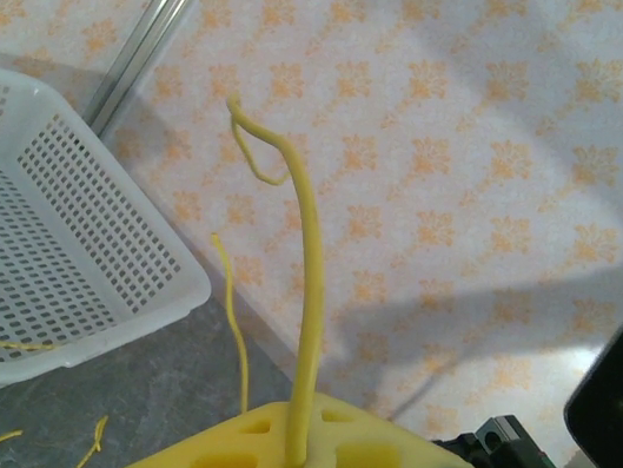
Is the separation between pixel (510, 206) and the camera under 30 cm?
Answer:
no
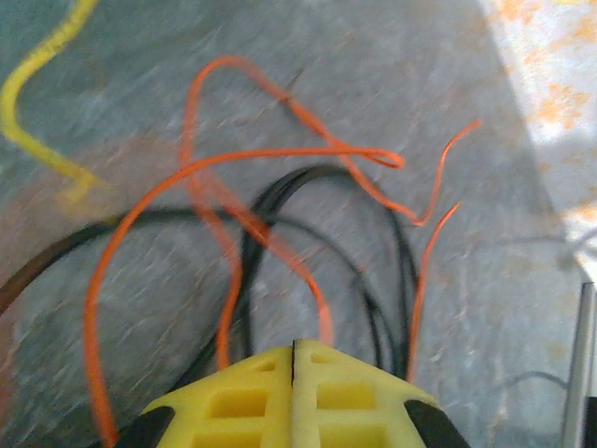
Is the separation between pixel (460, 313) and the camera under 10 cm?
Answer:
no
